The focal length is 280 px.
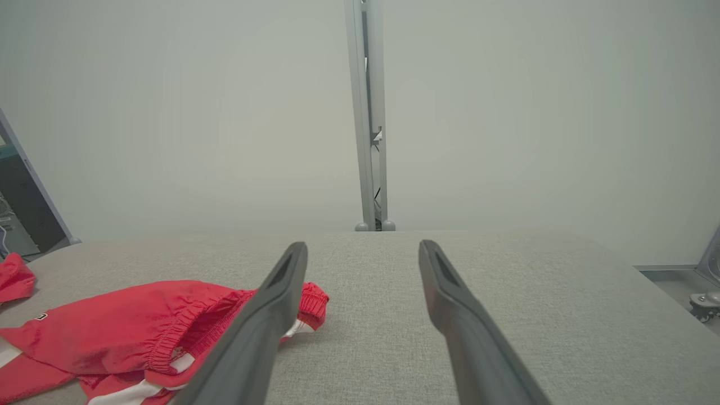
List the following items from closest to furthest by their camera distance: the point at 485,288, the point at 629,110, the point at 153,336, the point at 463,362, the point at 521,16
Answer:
the point at 463,362, the point at 153,336, the point at 485,288, the point at 521,16, the point at 629,110

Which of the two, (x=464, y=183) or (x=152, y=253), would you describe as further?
(x=464, y=183)

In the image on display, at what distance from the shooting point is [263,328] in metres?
0.07

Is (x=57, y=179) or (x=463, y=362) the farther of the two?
(x=57, y=179)

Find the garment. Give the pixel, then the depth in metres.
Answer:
(140, 326), 0.248 metres

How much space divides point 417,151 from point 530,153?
27.9cm

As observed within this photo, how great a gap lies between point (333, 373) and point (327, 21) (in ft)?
2.22

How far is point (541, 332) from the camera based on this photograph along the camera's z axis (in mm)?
274

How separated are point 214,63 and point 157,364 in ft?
2.21

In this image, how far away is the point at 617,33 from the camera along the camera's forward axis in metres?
0.55

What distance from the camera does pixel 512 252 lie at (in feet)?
1.34

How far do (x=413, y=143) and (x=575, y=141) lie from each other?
39.0cm

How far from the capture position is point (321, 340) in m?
0.28

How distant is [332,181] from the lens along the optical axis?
29.89 inches

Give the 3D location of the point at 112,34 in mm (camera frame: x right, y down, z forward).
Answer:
(-582, -448, 618)

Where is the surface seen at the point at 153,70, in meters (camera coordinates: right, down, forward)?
(-0.499, -0.375, 0.654)

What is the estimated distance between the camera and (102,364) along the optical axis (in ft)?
0.77

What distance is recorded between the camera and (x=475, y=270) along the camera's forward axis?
36.8 centimetres
